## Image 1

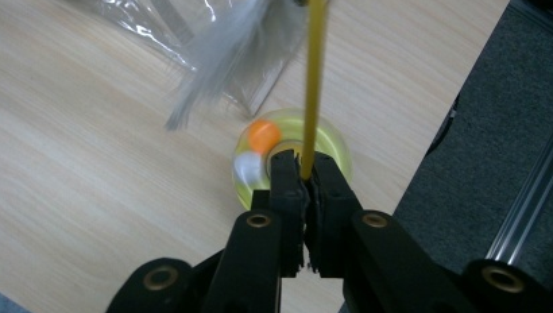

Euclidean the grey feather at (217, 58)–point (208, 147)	0.080 meters
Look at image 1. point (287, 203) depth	0.081 meters
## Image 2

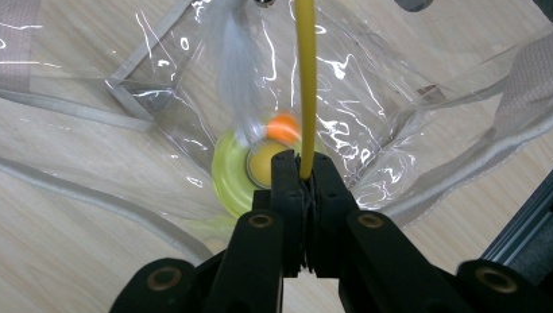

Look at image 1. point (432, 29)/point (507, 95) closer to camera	point (432, 29)
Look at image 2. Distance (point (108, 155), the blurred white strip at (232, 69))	0.141 meters
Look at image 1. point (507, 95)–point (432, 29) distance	0.898 meters
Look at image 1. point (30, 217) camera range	0.240 meters
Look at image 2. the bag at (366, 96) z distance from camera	0.294 meters
